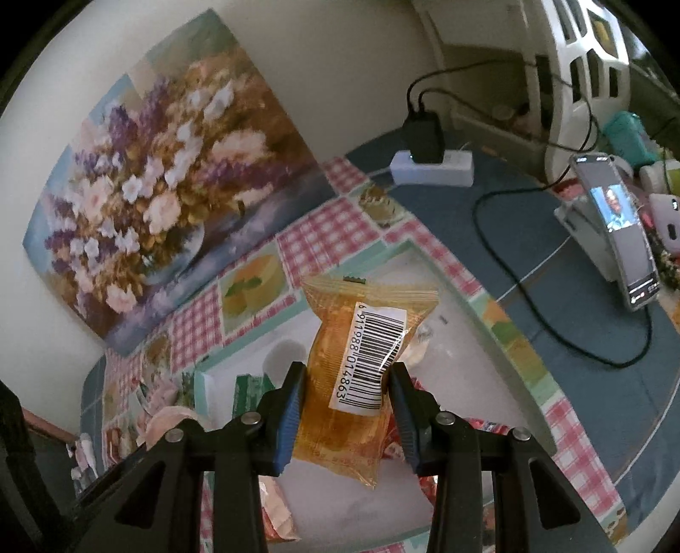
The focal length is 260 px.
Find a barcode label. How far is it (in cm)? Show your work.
Pixel: (378, 329)
Edge pixels: (355, 414), (383, 307)
Apparent span = sqrt((383 - 355)^2 + (414 - 307)^2) = 111 px
Physical span ≈ 4.9 cm
Depth = focal length * physical span / apparent span = 260 * 4.9 / 111 = 11.5 cm
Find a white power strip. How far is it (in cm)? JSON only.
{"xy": [457, 169], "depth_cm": 28.2}
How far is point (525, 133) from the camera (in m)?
0.34
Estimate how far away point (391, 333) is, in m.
0.11
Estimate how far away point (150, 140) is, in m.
0.25
